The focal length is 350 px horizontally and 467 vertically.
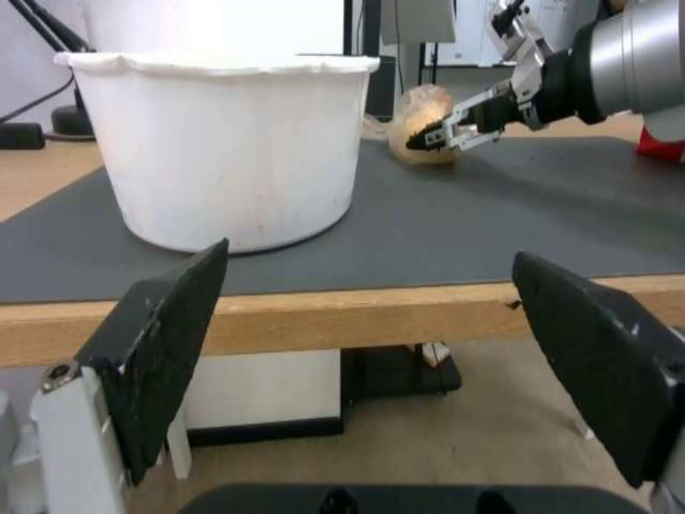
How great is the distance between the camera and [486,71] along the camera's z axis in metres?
2.799

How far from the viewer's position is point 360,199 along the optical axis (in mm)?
337

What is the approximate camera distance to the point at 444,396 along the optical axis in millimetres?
1245

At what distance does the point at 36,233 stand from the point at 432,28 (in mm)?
1837

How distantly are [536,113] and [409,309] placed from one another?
0.236 meters

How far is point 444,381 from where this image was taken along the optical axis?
1214mm

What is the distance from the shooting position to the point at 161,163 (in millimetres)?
209

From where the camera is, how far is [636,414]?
0.076m

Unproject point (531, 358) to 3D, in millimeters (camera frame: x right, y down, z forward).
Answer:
(791, 310, 1429)

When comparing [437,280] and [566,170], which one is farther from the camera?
[566,170]

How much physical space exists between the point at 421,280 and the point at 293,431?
0.978 metres

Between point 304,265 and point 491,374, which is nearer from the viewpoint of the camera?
point 304,265

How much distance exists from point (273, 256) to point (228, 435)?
0.970 meters

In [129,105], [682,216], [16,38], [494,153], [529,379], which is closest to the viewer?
[129,105]

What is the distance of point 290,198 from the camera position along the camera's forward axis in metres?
0.237

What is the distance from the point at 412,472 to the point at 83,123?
1.010 metres

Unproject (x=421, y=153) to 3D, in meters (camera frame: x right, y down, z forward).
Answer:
(0.096, -0.096, 0.420)

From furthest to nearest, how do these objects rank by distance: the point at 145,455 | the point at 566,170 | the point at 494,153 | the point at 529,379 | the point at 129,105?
the point at 529,379 > the point at 494,153 > the point at 566,170 > the point at 129,105 > the point at 145,455

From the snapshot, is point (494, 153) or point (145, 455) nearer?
point (145, 455)

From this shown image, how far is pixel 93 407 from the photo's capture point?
6.6cm

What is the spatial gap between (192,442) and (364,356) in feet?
2.021

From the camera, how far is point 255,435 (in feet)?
3.554

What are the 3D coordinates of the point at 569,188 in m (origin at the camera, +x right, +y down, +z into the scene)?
(0.250, -0.057, 0.375)
